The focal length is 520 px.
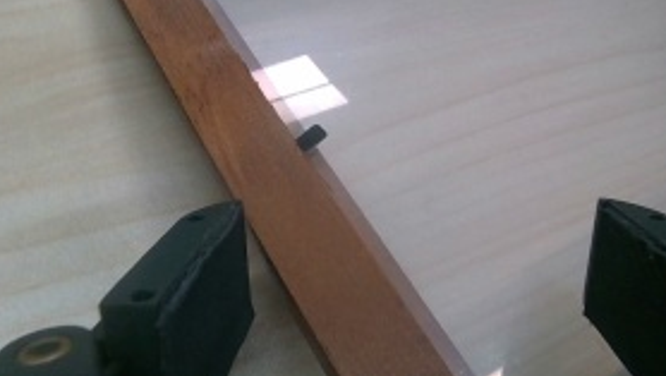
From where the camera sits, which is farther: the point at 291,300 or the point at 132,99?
the point at 132,99

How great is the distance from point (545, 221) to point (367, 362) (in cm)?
9.7

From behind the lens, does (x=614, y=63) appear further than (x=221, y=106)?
Yes

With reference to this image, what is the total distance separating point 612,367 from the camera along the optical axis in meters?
0.14

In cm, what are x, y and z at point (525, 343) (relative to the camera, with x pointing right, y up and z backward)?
(5.2, -4.2, -13.6)

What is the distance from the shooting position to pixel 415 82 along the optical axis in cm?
16.9

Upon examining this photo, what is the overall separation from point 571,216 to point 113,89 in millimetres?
139

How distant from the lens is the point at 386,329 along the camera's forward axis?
0.278 feet

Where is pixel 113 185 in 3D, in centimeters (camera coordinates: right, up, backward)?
(-5.3, 0.0, -13.1)

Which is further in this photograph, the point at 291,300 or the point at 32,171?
the point at 32,171

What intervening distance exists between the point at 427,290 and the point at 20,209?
3.95 inches

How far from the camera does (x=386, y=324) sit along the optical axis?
0.09 metres

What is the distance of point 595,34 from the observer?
204 millimetres

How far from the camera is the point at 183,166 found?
0.451 feet

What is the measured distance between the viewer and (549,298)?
144mm

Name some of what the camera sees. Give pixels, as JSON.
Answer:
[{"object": "glass", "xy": [528, 94]}]

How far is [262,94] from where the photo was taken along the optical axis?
0.11 m

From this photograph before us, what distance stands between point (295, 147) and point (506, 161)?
0.09m
